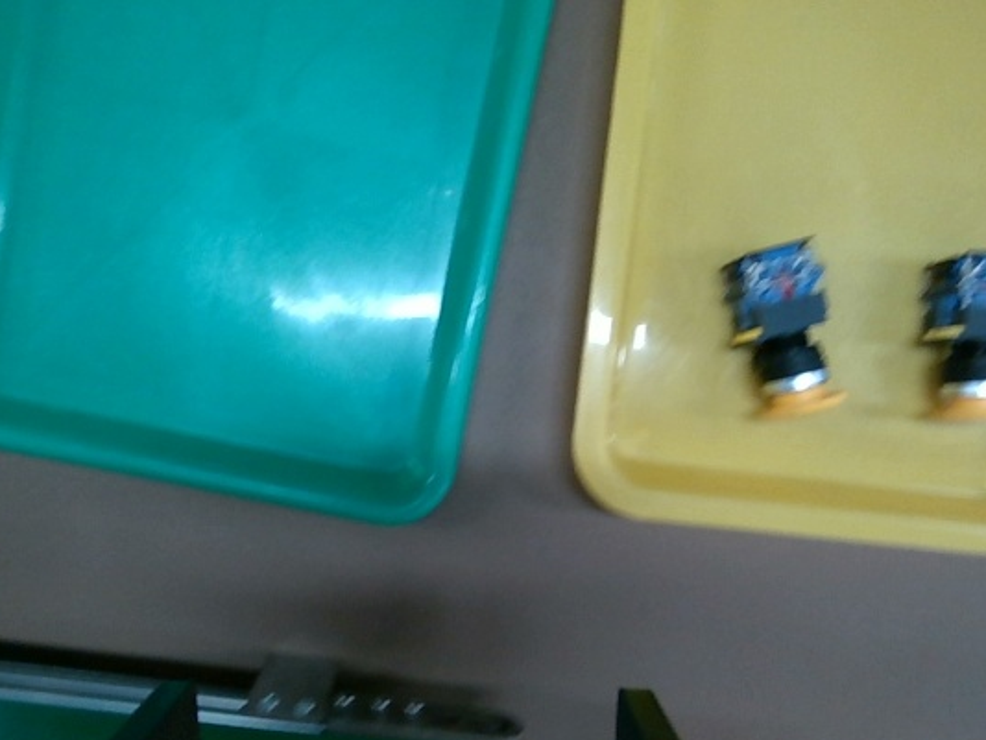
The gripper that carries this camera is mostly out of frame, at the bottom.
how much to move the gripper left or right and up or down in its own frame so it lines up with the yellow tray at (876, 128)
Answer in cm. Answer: right by 21.5; up by 19.2
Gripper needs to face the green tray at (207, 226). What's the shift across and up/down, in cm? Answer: left by 10.6; up by 14.2
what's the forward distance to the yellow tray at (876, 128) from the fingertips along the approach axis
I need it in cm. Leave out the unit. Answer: 20.3
